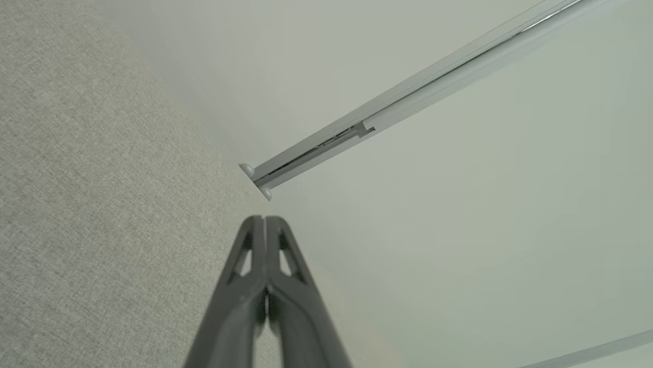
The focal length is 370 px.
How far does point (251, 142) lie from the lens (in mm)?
784

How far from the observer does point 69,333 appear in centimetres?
15.6

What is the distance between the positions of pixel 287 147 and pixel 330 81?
0.542 feet

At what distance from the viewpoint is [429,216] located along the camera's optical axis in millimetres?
913

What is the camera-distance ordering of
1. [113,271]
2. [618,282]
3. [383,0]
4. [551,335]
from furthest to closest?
[551,335]
[618,282]
[383,0]
[113,271]

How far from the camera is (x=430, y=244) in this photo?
962 mm

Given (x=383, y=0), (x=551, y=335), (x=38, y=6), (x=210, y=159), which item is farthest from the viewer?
(x=551, y=335)

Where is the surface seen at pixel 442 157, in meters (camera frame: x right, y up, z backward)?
(0.245, 0.055, -0.834)

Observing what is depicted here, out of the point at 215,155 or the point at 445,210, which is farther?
the point at 445,210

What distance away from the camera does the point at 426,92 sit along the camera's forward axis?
757mm

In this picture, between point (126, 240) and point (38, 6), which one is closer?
point (126, 240)

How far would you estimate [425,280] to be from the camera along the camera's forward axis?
1.025 m

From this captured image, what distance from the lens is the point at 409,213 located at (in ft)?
2.968

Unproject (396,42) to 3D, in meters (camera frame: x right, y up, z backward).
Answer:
(0.125, 0.257, -0.702)

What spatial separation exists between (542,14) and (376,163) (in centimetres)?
38.9

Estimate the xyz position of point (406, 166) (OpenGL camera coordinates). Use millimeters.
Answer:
(172, 38, -840)

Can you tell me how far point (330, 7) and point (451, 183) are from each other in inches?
18.18

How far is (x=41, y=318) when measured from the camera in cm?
14.8

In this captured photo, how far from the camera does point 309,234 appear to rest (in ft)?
3.030

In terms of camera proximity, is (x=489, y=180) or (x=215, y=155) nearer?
(x=215, y=155)

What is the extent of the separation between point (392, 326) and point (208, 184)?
94.1cm

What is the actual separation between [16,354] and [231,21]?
63.6 centimetres

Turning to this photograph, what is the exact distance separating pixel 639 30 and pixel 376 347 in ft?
2.373
